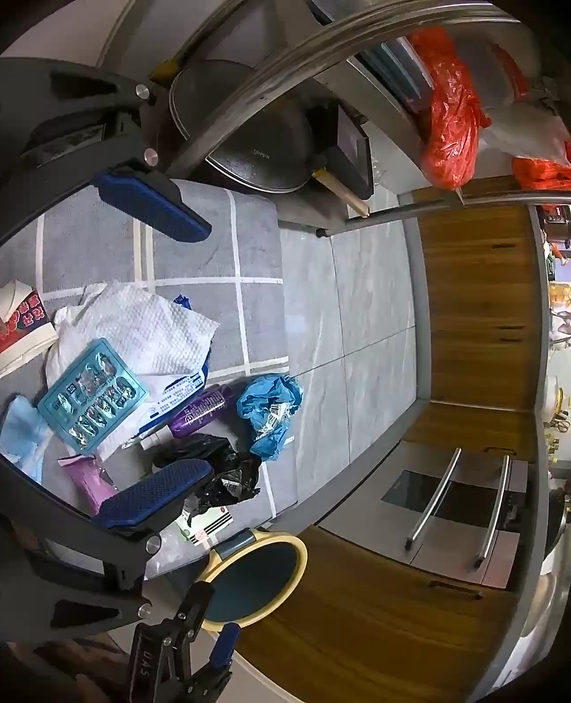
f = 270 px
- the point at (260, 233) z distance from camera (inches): 14
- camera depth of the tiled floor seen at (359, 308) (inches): 39
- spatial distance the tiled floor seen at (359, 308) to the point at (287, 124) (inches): 28
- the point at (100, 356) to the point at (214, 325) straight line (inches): 4
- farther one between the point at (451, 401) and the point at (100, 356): point at (451, 401)
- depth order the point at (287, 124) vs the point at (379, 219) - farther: point at (379, 219)
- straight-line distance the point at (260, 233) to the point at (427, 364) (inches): 54
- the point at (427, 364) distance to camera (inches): 55
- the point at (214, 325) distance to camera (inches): 10
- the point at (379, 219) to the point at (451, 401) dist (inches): 46
